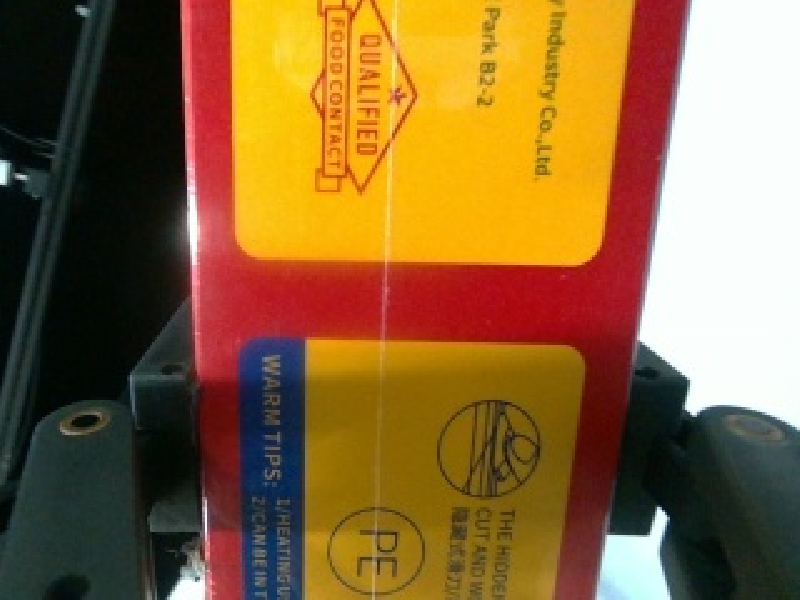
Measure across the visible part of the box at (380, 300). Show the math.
Physical size ≈ 5.6 cm
Edge pixels: (196, 300), (641, 300)
Size in pixels = 641 - 196 = 445 px
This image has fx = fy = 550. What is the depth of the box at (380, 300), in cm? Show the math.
Distance from the camera = focal length · physical size / size in pixels = 550 · 5.6 / 445 = 6.9 cm
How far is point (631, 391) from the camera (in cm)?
7.2
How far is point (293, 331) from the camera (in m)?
0.070
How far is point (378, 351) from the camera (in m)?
0.070
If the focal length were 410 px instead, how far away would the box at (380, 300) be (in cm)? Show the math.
Distance from the camera = focal length · physical size / size in pixels = 410 · 5.6 / 445 = 5.2 cm
